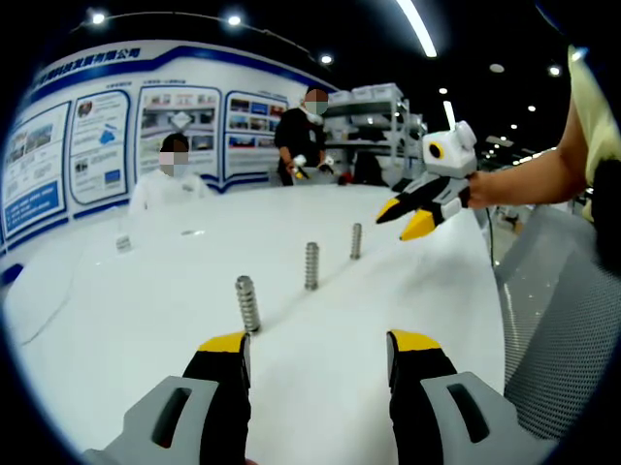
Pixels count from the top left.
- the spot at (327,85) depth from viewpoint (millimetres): 2903
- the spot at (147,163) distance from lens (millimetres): 1402
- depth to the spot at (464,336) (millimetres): 153
